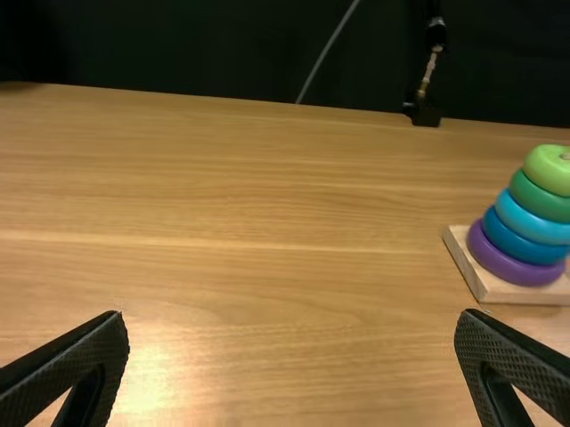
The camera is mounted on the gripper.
the spot at (x=533, y=358) camera distance	63 millimeters
which farther the spot at (x=20, y=267) or the spot at (x=163, y=349)	the spot at (x=20, y=267)
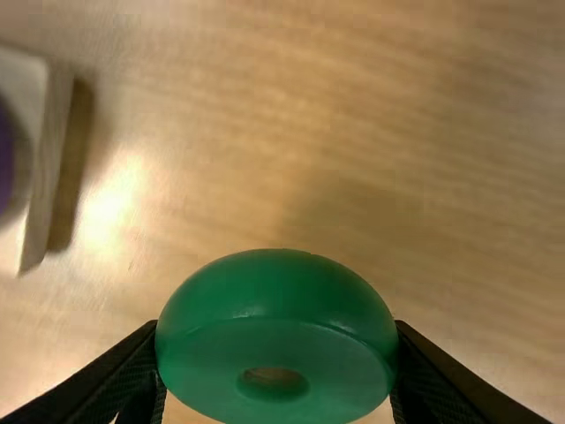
the spot at (x=386, y=349) camera distance	75 millimeters
which farther the spot at (x=372, y=193) or the spot at (x=262, y=306)	the spot at (x=372, y=193)
